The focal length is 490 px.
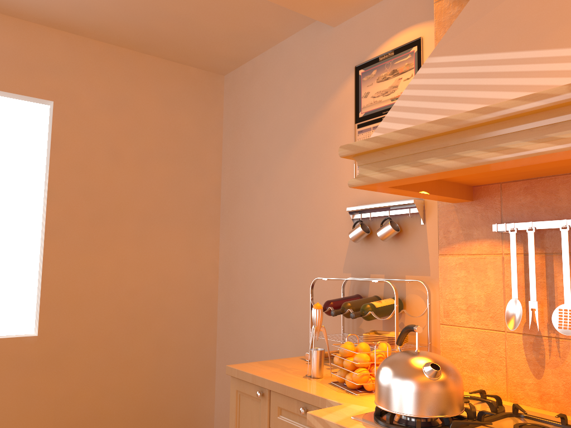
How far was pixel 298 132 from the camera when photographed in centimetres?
287

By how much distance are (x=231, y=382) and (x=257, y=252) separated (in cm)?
110

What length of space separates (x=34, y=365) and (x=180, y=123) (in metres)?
1.75

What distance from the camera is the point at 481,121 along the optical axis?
3.76 ft

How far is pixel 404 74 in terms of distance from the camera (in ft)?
7.40

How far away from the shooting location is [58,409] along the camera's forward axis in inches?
111

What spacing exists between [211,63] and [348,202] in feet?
5.23

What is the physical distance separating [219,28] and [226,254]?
4.81ft

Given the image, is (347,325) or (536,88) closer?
(536,88)

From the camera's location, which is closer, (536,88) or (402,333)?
(536,88)

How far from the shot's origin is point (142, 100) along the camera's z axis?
128 inches

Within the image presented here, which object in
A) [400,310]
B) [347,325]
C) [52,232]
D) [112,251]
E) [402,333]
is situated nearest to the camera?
[402,333]

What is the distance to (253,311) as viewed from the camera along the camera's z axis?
310 cm

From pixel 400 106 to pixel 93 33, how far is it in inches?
89.9

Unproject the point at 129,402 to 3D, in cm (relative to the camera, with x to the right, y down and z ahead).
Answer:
(-96, 116, 305)

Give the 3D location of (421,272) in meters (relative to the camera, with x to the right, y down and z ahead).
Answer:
(0.58, 0.25, 2.10)

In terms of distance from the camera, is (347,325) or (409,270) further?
(347,325)

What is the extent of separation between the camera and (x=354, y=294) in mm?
2406

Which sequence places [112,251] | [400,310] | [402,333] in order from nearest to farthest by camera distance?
[402,333], [400,310], [112,251]

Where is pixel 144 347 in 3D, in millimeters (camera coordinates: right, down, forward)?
(-895, 846, 3132)

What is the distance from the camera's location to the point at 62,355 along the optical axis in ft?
9.33

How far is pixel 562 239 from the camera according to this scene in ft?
4.82

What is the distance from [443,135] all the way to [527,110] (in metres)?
0.23
